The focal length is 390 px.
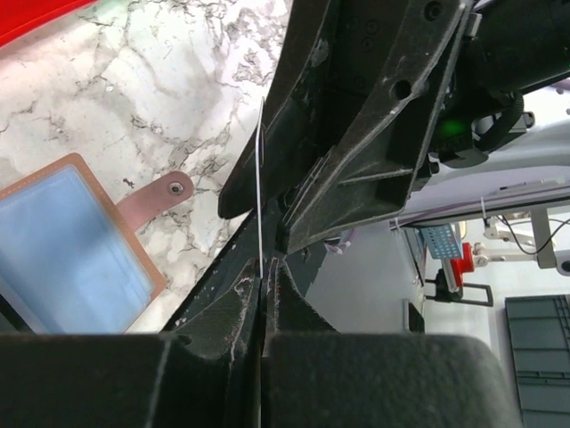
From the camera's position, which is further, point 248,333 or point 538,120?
point 538,120

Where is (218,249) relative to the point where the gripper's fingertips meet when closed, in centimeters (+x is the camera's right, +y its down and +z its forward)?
(-5.0, 1.0, 18.3)

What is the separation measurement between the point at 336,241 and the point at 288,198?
1.184 feet

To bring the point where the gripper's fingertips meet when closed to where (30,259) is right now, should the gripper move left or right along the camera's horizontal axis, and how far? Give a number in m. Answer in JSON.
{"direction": "left", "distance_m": 0.120}

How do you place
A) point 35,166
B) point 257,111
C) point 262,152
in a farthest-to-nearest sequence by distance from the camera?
point 257,111
point 35,166
point 262,152

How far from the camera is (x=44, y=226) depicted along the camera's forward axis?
0.195 m

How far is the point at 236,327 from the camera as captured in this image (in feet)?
0.264

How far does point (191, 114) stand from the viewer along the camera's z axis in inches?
12.89

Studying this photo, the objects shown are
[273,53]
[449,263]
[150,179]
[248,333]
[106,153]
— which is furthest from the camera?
[449,263]

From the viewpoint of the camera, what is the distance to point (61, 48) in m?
0.233

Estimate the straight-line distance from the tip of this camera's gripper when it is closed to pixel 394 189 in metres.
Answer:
0.084

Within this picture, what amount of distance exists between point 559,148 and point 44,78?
423 millimetres

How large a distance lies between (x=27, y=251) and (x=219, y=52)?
10.57 inches

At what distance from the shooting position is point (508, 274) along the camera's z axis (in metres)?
2.703

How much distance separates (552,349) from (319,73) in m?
2.712

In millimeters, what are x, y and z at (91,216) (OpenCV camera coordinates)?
(-111, 1, 220)

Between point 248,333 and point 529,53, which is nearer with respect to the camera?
point 248,333

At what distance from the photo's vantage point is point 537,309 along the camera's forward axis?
7.915 ft

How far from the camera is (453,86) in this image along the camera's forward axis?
0.801ft

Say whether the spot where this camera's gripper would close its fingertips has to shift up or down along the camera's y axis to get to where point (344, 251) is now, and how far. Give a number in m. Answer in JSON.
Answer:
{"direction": "down", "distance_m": 0.035}

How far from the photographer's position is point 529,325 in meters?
2.361

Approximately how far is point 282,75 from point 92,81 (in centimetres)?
14.5

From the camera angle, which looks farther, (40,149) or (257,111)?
(257,111)

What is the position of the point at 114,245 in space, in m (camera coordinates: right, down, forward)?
(-0.103, 0.019, 0.232)

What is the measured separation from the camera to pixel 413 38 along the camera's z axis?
155mm

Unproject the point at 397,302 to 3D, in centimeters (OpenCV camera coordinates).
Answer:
(23.1, 18.2, 78.7)

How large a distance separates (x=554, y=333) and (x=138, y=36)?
277.6 centimetres
